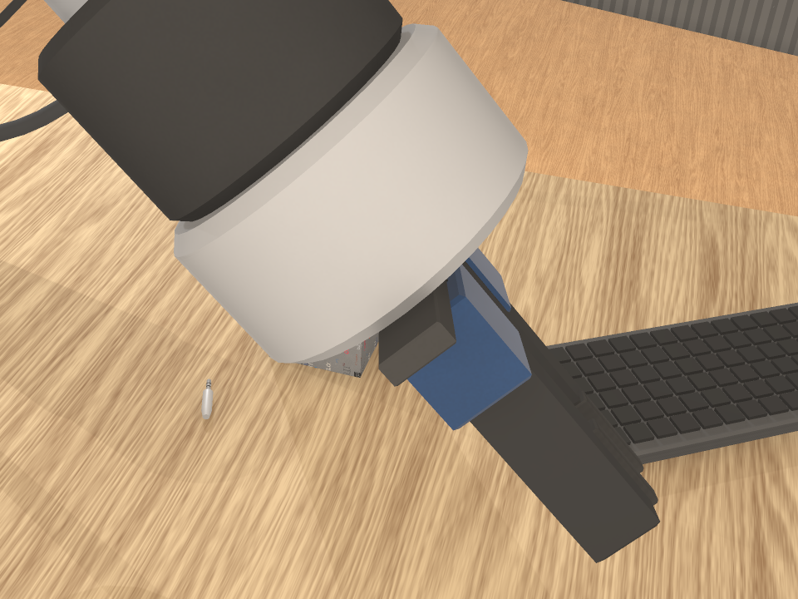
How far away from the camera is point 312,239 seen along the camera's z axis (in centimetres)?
20.6

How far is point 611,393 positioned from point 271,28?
1.994 ft

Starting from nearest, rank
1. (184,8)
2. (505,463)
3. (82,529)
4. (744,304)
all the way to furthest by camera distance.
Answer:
(184,8)
(82,529)
(505,463)
(744,304)

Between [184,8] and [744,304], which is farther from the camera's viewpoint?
[744,304]

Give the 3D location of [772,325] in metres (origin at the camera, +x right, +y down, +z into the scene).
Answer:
(0.309, 0.022, 0.851)

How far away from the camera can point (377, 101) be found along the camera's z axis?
0.204 m

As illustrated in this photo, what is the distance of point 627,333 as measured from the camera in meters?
0.833

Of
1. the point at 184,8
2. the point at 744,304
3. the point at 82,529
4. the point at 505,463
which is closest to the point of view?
the point at 184,8

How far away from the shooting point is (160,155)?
0.688 ft

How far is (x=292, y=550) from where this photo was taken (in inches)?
25.64

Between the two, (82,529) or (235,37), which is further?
(82,529)

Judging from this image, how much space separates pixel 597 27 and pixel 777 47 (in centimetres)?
62.4

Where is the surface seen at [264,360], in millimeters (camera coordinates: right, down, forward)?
(-105, 48, 802)

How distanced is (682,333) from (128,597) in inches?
18.59

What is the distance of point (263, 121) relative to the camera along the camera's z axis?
0.202 m

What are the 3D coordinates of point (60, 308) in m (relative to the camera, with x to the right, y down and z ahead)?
(-0.278, 0.007, 0.843)

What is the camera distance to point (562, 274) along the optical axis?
3.025 ft

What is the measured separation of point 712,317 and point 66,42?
737 mm

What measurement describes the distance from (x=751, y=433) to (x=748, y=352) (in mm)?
90

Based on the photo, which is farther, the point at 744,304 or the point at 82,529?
the point at 744,304

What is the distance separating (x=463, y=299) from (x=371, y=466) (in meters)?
0.509

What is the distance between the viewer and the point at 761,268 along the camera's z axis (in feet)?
3.112

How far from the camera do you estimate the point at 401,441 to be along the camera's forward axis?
737mm
